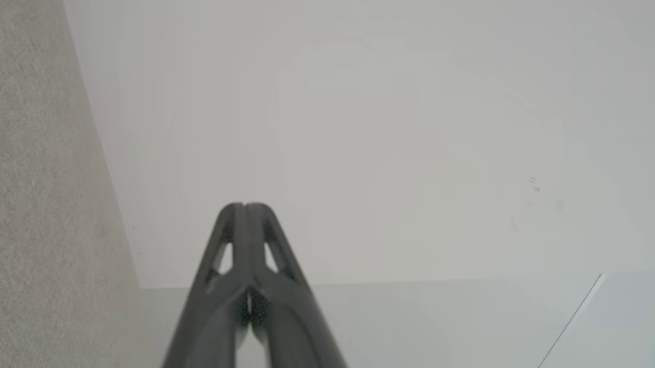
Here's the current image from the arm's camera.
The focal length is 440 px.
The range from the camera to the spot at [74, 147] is 0.337 meters.
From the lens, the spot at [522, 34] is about 0.524 meters away.
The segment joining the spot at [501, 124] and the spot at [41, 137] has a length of 0.545 meters.
